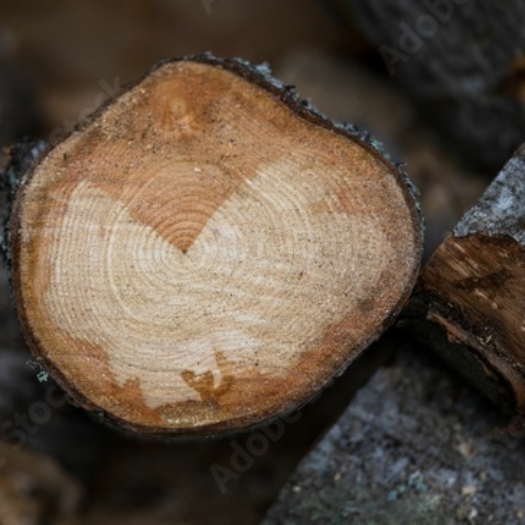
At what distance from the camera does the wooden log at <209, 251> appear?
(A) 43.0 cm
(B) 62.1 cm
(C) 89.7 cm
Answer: (A) 43.0 cm
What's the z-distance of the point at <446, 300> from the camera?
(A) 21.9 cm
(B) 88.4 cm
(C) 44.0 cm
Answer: (C) 44.0 cm
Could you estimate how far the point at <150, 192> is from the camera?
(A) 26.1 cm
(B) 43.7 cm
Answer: (B) 43.7 cm
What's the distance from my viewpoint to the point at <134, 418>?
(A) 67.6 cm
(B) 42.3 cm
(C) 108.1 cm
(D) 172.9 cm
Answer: (B) 42.3 cm
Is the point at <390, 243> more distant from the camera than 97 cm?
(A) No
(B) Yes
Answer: (A) No
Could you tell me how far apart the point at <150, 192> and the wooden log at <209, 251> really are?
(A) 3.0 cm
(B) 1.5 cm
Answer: (A) 3.0 cm
